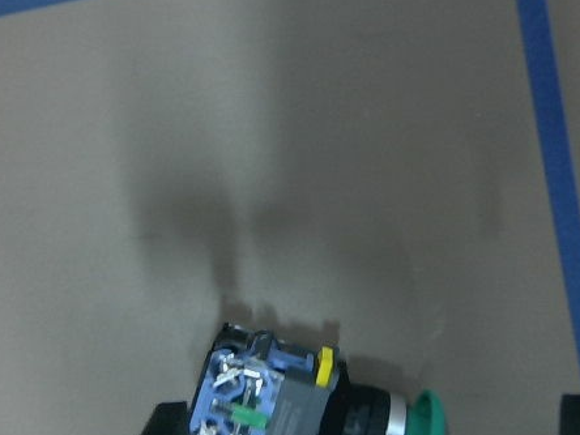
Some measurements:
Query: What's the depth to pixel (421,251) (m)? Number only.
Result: 0.214
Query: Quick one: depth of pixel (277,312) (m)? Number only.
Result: 0.220
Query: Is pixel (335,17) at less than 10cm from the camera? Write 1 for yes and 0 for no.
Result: 0
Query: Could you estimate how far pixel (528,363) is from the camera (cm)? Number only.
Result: 21.9
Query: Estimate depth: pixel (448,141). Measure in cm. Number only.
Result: 20.7
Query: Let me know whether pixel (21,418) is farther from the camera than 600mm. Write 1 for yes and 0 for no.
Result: 0
